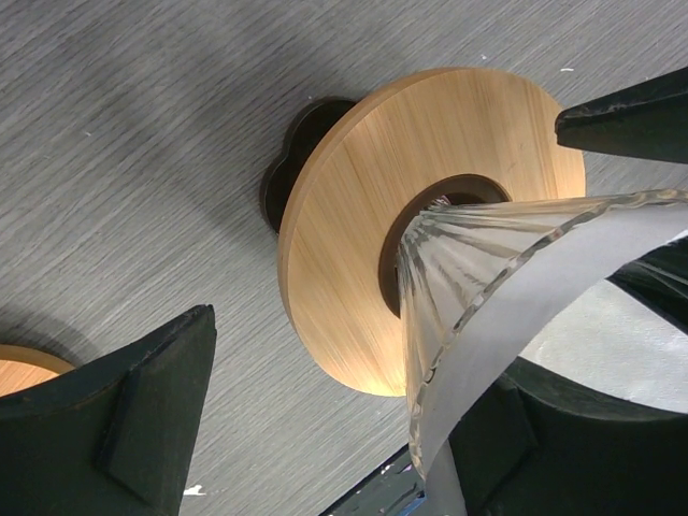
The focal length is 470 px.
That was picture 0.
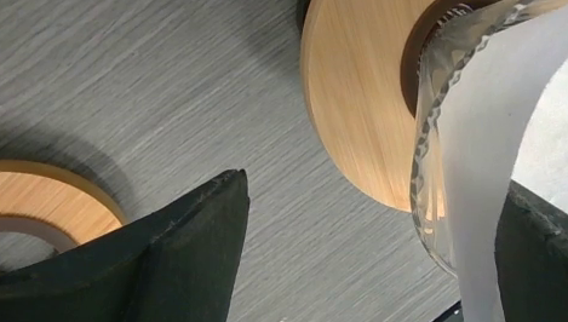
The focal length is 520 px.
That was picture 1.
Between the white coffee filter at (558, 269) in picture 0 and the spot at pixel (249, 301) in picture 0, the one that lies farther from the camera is the spot at pixel (249, 301) in picture 0.
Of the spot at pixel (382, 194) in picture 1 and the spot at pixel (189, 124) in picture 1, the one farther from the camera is the spot at pixel (189, 124) in picture 1.
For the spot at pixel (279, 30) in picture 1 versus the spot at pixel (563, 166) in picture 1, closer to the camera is the spot at pixel (563, 166) in picture 1.
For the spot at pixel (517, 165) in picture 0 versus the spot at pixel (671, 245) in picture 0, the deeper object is the spot at pixel (517, 165) in picture 0.
